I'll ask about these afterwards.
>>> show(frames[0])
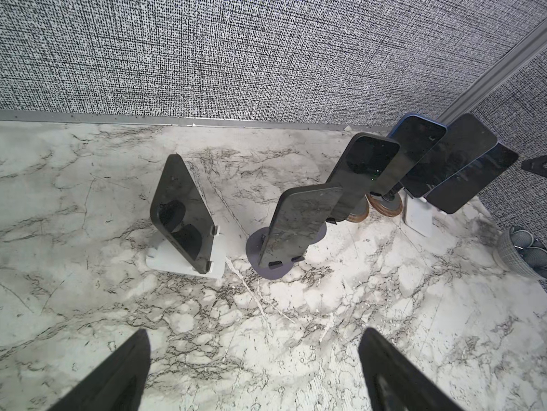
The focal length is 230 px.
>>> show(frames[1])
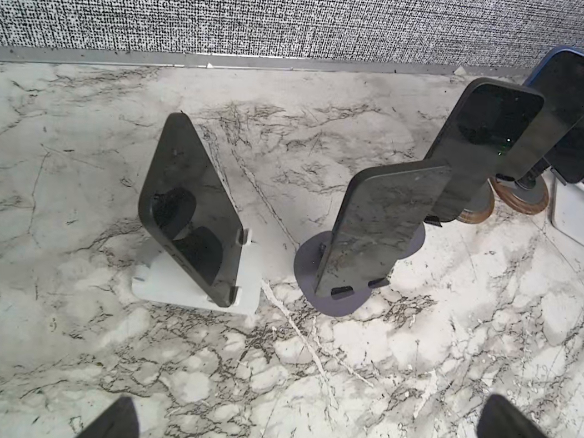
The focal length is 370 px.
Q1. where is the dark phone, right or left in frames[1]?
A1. left

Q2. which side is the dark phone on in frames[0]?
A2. left

